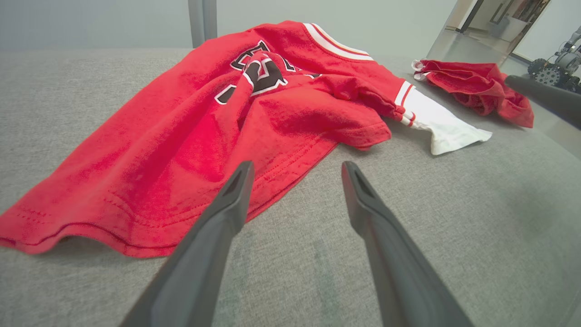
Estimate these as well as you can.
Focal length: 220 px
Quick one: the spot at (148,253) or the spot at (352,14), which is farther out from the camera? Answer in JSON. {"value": "spot at (352,14)"}
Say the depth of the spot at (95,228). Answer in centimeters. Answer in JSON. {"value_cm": 9.6}
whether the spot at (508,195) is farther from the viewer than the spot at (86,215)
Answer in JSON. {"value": true}
